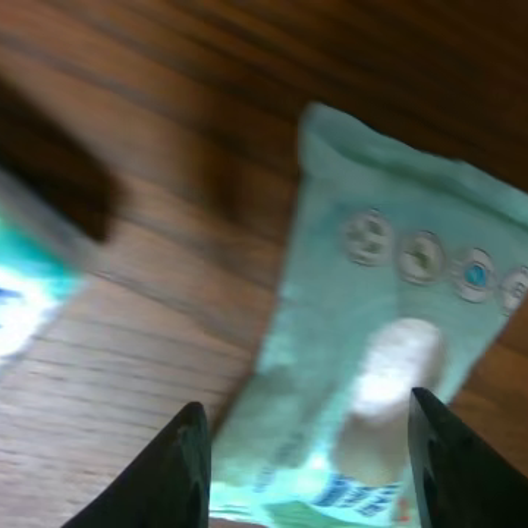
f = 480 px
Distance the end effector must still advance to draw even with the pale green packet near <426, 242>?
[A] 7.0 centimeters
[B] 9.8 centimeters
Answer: [A]
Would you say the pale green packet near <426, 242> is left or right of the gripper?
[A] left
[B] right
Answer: [B]
